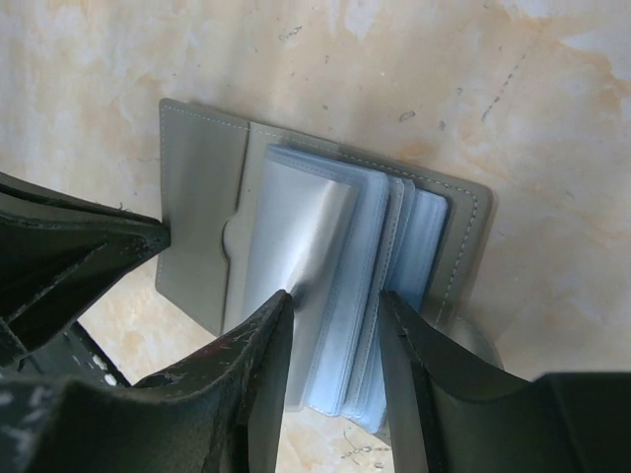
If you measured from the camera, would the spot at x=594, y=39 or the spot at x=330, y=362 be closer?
The spot at x=594, y=39
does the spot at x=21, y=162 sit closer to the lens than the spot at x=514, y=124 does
No
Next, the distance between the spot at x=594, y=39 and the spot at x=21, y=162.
36.7 cm
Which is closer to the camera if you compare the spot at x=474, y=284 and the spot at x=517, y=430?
The spot at x=517, y=430
